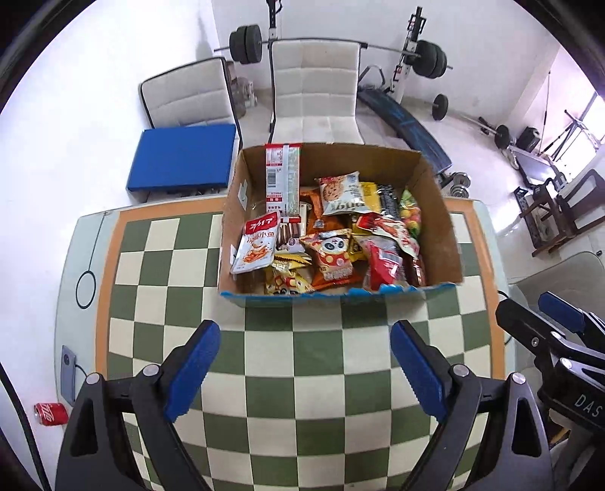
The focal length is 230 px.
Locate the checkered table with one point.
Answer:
(302, 382)

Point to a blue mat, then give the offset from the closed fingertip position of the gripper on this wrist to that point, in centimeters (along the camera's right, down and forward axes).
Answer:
(181, 159), offset (-45.3, -40.7, 59.8)

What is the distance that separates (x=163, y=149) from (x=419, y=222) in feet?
2.946

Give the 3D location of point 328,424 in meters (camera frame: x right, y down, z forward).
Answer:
(0.040, 0.253, 0.285)

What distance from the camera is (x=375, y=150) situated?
342 millimetres

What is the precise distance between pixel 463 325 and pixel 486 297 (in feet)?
0.293

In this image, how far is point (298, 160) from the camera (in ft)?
1.103

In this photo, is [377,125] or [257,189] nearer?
[257,189]

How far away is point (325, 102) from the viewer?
3.081 feet

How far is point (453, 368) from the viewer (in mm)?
69

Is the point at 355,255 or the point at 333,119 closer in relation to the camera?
the point at 355,255

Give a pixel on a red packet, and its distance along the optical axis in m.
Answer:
(382, 264), 0.305 m

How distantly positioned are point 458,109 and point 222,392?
2761 mm

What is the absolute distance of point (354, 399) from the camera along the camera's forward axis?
0.985ft

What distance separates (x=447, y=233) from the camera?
0.970 ft

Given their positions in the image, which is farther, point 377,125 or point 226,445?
point 377,125

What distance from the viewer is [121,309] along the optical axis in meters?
0.347

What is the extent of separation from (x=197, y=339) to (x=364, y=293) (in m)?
0.192

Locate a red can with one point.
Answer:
(51, 413)

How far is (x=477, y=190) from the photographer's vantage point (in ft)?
4.471

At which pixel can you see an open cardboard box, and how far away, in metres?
(340, 161), 0.367 metres

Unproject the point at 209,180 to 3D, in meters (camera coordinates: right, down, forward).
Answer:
(-0.327, -0.273, 0.737)
